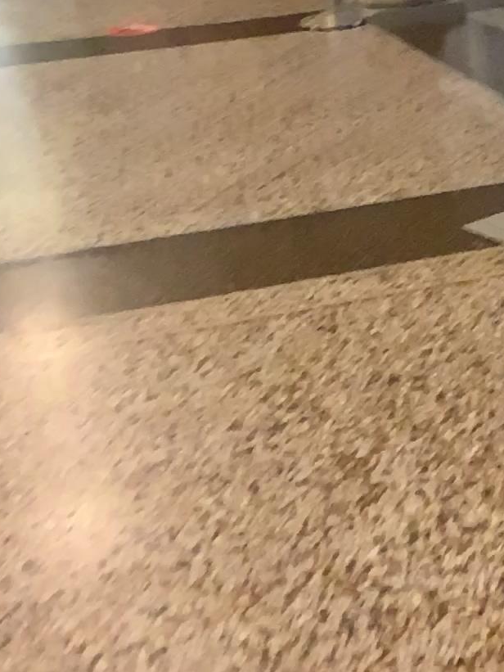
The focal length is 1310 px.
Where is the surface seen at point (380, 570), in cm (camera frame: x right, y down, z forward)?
(23, 41, 229)

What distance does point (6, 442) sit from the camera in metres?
2.91

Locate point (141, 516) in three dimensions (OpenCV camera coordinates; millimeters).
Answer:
(-211, 346, 2562)

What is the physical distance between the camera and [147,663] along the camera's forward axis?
2133 millimetres

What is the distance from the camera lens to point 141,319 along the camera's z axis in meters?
3.49

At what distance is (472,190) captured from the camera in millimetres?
4049

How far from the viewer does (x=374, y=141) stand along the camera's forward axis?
463 cm

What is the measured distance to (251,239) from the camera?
3.89 meters

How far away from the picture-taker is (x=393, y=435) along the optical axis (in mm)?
2750

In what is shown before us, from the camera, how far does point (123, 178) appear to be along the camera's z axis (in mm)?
4557

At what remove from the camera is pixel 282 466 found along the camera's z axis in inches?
105
